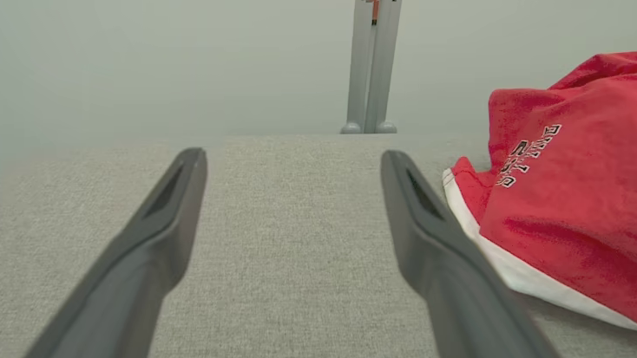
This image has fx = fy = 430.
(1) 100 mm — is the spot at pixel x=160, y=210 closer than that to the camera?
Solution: yes
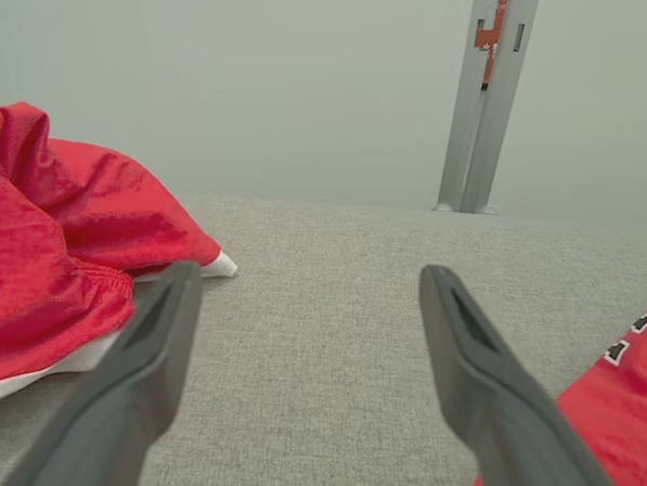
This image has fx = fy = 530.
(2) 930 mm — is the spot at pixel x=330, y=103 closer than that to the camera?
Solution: yes
